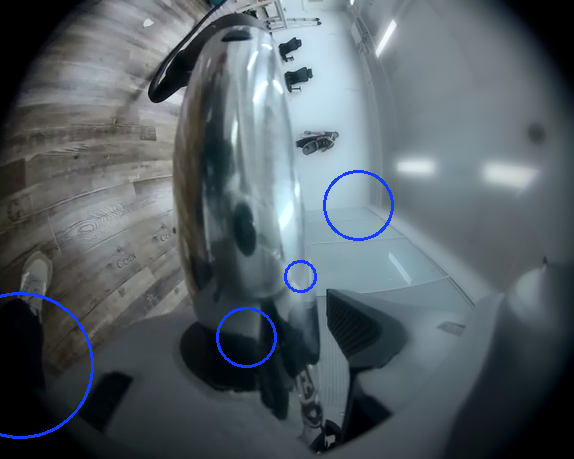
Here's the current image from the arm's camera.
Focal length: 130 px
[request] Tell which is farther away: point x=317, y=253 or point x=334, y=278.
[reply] Point x=317, y=253.
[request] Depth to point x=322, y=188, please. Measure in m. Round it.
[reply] About 4.1m.
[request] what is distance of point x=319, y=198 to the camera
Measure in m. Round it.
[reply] About 4.3m.
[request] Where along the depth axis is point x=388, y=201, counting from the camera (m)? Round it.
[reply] About 3.7m.
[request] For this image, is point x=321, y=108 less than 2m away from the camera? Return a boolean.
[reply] False
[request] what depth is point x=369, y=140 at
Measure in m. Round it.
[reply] About 3.3m.
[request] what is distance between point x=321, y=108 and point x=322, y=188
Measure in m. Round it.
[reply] About 2.5m.
